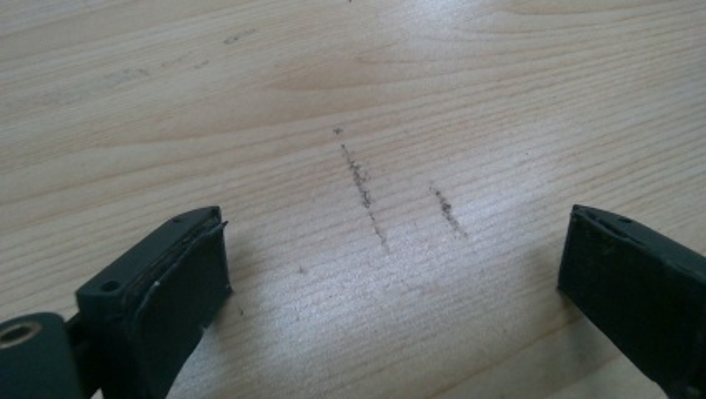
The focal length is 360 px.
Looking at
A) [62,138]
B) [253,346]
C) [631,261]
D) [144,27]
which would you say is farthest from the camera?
[144,27]

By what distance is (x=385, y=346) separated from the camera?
91mm

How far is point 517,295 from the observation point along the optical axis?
0.097 metres

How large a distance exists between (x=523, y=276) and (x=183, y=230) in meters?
0.087

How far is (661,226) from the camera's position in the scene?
0.104 meters

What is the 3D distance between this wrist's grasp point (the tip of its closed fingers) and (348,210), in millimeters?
13

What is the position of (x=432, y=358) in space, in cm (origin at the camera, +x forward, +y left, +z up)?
(9.0, -2.0, -4.0)

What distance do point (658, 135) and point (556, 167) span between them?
38mm

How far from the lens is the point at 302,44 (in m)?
0.132

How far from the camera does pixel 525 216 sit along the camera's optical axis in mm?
106

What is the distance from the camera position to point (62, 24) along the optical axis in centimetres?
13.7

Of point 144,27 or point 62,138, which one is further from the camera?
point 144,27

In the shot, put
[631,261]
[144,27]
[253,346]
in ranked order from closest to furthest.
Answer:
[631,261], [253,346], [144,27]

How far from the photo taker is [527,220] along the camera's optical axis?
0.346 feet

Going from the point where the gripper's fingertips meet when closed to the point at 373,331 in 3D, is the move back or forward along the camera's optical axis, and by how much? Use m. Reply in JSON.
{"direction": "back", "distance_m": 0.020}

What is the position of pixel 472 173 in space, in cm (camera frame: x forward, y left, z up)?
(11.1, -3.7, 0.8)

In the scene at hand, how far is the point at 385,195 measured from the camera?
0.355ft

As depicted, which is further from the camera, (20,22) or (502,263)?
(20,22)

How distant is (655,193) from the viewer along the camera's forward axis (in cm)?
10.9

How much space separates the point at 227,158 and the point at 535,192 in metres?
0.095

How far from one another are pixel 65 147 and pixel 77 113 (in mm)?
13

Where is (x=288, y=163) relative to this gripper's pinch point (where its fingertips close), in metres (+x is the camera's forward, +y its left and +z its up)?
(0.000, 0.030, 0.018)

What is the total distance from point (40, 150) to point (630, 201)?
0.604 feet

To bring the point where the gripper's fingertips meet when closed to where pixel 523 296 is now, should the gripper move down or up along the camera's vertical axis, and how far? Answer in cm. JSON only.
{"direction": "down", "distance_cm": 2.0}

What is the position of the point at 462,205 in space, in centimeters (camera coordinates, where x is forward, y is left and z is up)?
(10.7, -3.3, -0.2)

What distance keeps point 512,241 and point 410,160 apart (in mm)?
38

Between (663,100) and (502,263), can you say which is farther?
(663,100)
